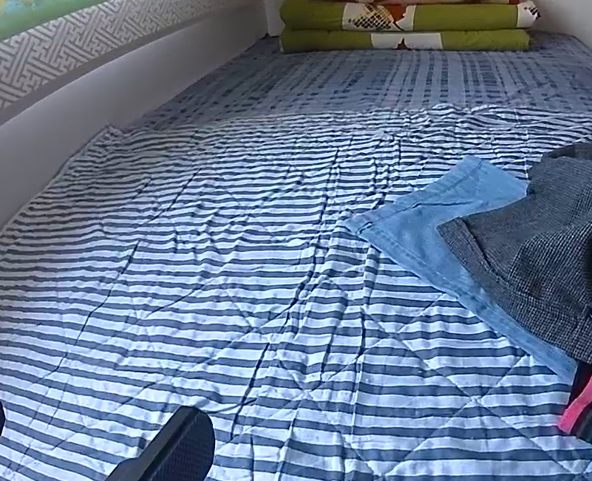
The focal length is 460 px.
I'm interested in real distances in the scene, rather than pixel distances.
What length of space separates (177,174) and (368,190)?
1.225 ft

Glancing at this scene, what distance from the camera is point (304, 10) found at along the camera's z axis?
1499mm

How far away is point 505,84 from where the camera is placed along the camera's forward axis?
0.979 m

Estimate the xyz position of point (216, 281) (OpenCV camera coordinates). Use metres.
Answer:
(-0.096, 0.048, 0.538)

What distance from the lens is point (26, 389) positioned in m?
0.454

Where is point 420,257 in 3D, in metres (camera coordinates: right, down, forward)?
(0.138, 0.019, 0.492)

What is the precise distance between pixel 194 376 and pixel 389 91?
816 mm

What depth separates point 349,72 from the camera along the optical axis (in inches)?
47.62

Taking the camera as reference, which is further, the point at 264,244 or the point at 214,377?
the point at 264,244

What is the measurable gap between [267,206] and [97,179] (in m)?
0.456

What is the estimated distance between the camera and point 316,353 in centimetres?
42.3

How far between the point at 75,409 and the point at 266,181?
449mm

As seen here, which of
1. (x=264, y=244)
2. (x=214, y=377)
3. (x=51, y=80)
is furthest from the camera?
(x=51, y=80)

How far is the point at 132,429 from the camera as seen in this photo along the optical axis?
390mm

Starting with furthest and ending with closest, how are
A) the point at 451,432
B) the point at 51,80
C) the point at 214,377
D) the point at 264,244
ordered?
the point at 51,80
the point at 264,244
the point at 214,377
the point at 451,432

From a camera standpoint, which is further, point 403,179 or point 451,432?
point 403,179

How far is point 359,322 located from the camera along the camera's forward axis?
0.444 metres

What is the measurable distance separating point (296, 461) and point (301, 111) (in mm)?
784

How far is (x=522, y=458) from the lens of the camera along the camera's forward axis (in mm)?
289

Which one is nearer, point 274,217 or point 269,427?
point 269,427

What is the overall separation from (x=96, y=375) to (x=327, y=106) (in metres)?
0.748

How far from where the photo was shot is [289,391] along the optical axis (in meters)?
0.394

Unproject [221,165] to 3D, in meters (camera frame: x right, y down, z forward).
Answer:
(-0.138, -0.133, 0.810)
